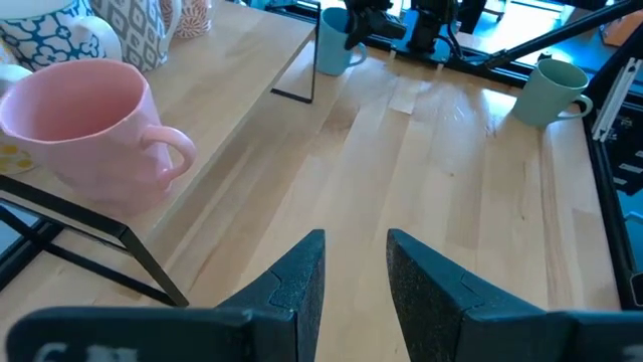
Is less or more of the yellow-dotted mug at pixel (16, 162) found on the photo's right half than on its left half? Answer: less
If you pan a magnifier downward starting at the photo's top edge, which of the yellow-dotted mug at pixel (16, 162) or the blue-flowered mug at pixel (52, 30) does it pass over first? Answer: the blue-flowered mug
